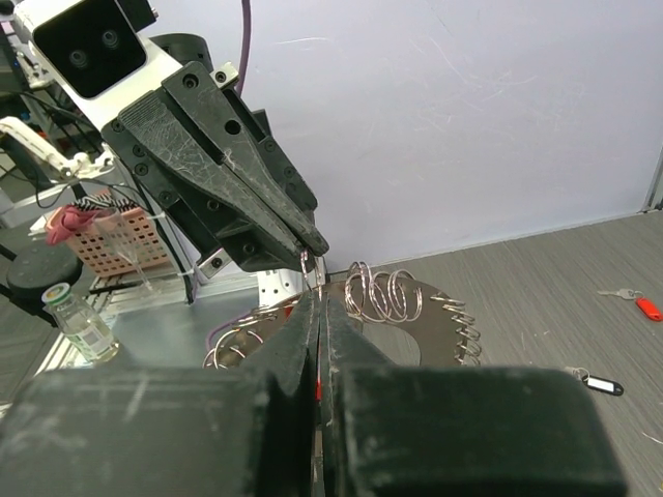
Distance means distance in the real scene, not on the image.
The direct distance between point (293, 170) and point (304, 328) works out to 14.9 centimeters.
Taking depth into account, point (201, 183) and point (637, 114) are 88.4 centimeters apart.
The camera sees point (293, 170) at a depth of 23.7 centimeters.
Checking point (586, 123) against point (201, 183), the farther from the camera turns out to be point (586, 123).
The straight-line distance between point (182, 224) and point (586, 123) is 81.3 centimeters.
